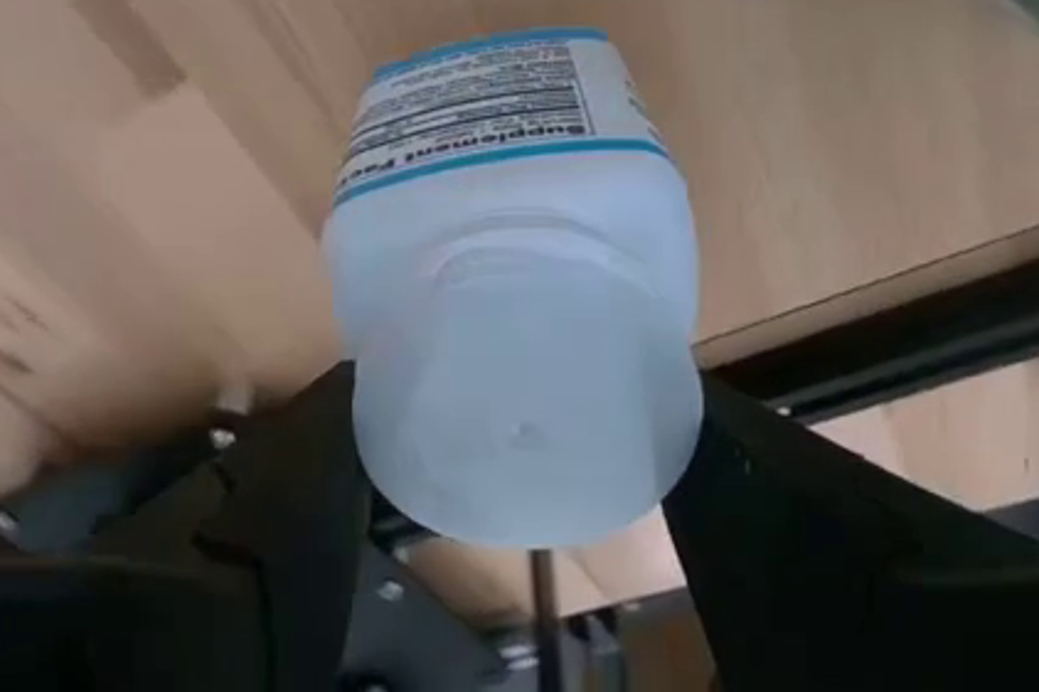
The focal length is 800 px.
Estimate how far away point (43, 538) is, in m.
0.303
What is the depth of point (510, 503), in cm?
9.1
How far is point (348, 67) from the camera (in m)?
0.214
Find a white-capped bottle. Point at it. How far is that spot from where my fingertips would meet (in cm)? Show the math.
Where the fingertips would meet: at (524, 391), depth ~ 10.9 cm
White-capped bottle: at (508, 232), depth ~ 9.2 cm
Ahead = object depth - fingertip depth = 9.2 - 10.9 = -1.7 cm
Right of the fingertips ~ -0.3 cm
Down from the fingertips ~ -2.1 cm
Straight-line distance = sqrt(ahead**2 + right**2 + down**2) = sqrt((-1.7)**2 + (-0.3)**2 + (-2.1)**2) = 2.7 cm
